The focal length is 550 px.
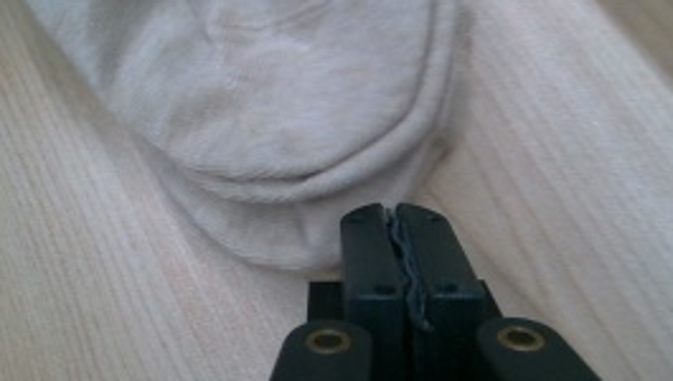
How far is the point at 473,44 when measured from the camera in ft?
0.414

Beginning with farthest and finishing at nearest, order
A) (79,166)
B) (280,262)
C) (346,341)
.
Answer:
(79,166) → (280,262) → (346,341)

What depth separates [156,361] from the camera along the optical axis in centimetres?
12.0

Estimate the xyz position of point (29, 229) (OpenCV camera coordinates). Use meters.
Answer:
(-0.074, 0.010, 0.133)

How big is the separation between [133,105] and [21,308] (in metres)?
0.055

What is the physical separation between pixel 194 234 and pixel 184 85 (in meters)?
0.034

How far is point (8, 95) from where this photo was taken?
5.66 inches

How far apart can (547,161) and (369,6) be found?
0.165ft

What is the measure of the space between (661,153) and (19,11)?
0.532 ft

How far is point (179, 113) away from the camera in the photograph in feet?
0.380

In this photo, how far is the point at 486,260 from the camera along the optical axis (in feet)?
0.373

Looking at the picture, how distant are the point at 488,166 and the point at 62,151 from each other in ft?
0.335

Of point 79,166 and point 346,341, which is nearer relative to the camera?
point 346,341

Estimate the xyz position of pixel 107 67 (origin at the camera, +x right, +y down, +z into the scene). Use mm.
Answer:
(-51, -28, 125)

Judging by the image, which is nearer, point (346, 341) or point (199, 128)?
point (346, 341)

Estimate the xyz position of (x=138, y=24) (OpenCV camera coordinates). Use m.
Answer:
(-0.043, -0.036, 0.121)

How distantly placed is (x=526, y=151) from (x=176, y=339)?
0.283ft

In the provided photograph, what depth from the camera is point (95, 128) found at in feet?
0.449

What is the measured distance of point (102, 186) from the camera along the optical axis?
0.133 meters

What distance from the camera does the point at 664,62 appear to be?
0.119 m

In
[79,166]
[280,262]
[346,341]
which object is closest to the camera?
[346,341]

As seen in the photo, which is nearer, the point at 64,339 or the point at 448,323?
the point at 448,323

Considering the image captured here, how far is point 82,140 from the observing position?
0.448 ft
